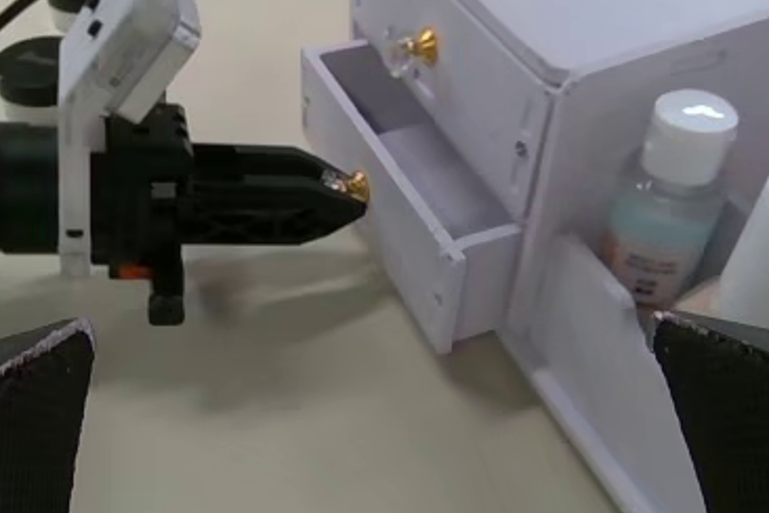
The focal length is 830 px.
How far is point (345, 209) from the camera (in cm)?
32.3
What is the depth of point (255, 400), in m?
0.308
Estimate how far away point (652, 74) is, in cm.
24.2
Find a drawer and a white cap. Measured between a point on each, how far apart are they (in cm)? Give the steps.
Drawer: pixel (442, 234), depth ≈ 29.2 cm
White cap: pixel (694, 122), depth ≈ 23.2 cm
Difference in the image plane ≈ 6.8 cm
Depth difference = 29.2 - 23.2 = 6.0 cm
Total distance = √(difference in the image plane² + depth difference²) = √(6.8² + 6.0²) = 9.1 cm
